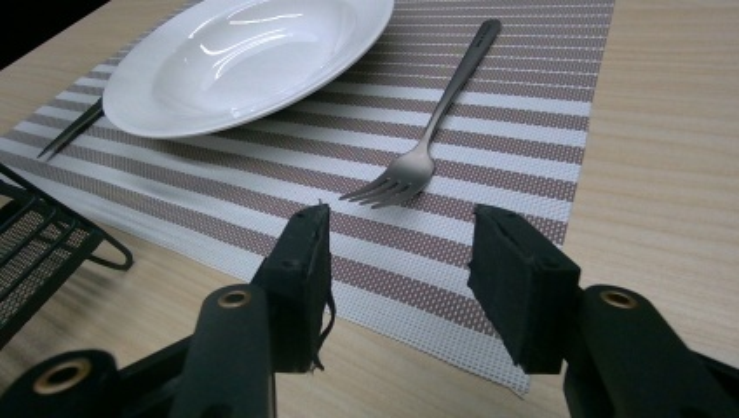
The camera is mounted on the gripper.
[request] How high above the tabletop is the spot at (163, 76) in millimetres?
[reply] 24
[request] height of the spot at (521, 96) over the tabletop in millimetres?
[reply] 0
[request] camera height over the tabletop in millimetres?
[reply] 141
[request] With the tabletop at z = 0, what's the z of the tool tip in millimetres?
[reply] 50
